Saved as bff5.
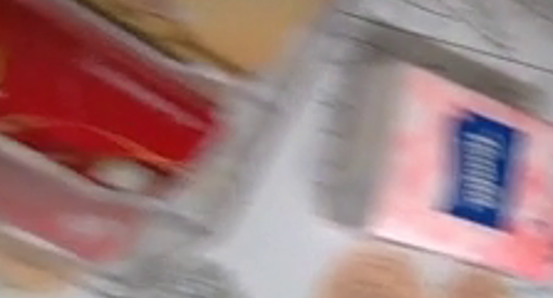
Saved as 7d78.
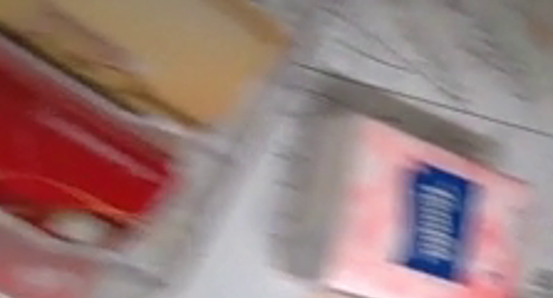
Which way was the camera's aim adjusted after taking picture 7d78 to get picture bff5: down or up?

Down.

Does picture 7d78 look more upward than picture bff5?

Yes.

